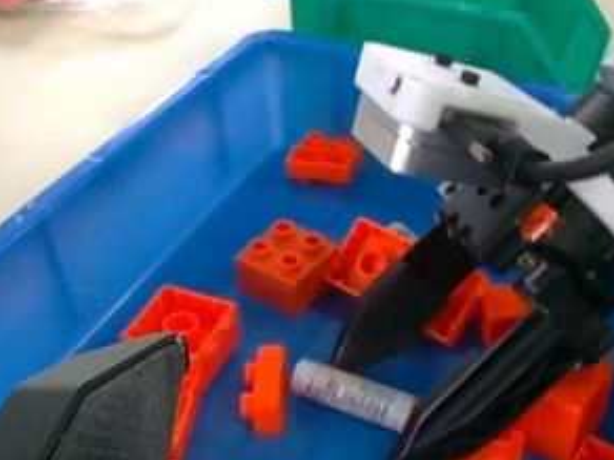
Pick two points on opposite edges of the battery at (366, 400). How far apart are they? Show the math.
True size ≈ 4.2 cm
Opposite edges: (292, 374), (409, 415)
Size in pixels = √((409 - 292)² + (415 - 374)²) = 124 px
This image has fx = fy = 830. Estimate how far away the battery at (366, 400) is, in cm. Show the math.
Depth = focal length · true size / size in pixels = 830 · 4.2 / 124 = 28.1 cm
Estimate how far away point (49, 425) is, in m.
0.070
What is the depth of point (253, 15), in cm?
56.3
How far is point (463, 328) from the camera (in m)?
0.304
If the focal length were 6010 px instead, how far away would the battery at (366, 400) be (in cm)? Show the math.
Depth = focal length · true size / size in pixels = 6010 · 4.2 / 124 = 203.6 cm
